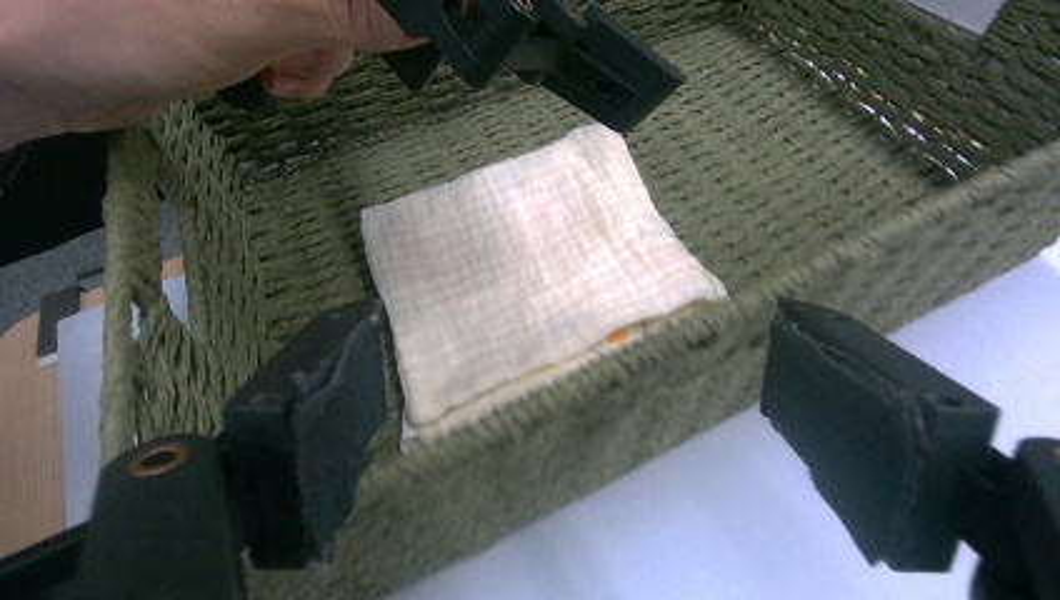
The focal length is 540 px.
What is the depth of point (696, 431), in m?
0.22
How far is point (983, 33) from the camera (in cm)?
26.1
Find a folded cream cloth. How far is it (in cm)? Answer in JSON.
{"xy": [531, 268], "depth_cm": 26.1}
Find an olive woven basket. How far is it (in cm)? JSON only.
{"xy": [801, 161], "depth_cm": 31.3}
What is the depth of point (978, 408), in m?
0.06
